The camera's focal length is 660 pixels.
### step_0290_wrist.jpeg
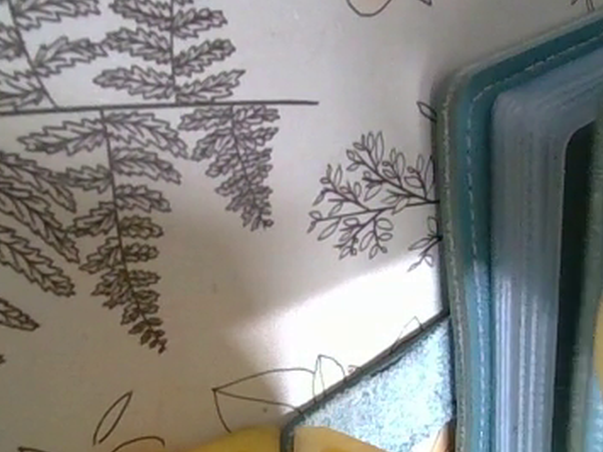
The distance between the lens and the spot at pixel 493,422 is 4.6 inches.
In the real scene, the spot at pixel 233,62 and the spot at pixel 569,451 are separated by 3.4 inches, point to point.
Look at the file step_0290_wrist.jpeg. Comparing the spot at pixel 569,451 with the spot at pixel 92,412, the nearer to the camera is the spot at pixel 92,412.
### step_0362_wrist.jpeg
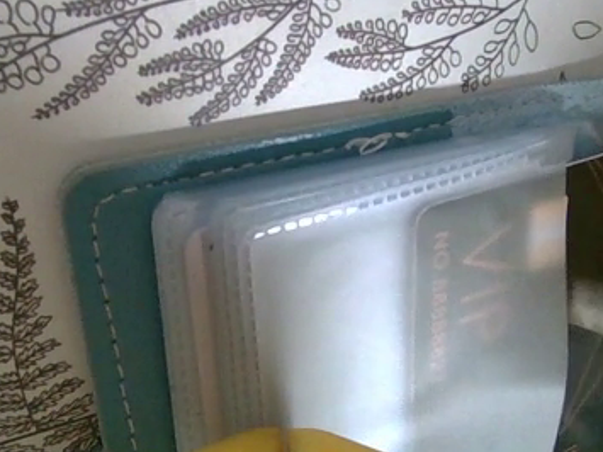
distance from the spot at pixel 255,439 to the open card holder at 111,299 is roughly 1.0 inches
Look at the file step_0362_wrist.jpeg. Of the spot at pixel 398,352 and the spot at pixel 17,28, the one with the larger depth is the spot at pixel 398,352.
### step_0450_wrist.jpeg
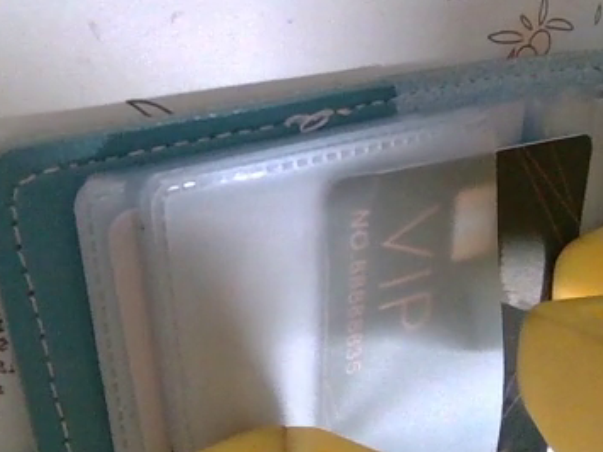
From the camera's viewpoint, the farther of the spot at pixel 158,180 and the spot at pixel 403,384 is the spot at pixel 403,384.
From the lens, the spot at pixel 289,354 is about 3.6 inches away.
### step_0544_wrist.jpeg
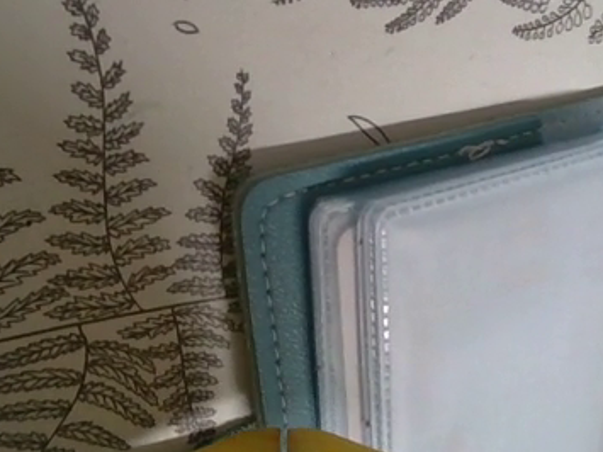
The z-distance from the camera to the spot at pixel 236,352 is 4.1 inches.
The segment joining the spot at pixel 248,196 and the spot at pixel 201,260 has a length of 0.5 inches.
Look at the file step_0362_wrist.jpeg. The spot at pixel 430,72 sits 3.9 inches from the camera.
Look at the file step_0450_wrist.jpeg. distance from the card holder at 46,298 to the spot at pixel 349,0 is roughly 2.2 inches
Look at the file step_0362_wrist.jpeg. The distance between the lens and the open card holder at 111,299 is 3.4 inches.
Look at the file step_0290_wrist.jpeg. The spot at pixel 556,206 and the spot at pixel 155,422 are 2.3 inches apart.
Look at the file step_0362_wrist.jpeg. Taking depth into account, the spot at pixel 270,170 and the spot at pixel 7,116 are 1.3 inches apart.
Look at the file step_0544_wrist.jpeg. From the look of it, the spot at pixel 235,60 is 3.5 inches from the camera.
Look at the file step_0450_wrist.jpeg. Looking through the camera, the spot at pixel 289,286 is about 3.5 inches away.
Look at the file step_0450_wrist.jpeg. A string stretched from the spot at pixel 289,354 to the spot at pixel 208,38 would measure 1.7 inches.
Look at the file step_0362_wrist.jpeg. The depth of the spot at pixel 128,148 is 3.2 inches.
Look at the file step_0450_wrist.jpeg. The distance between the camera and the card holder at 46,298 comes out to 3.0 inches.
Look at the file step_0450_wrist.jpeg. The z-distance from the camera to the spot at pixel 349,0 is 3.6 inches.
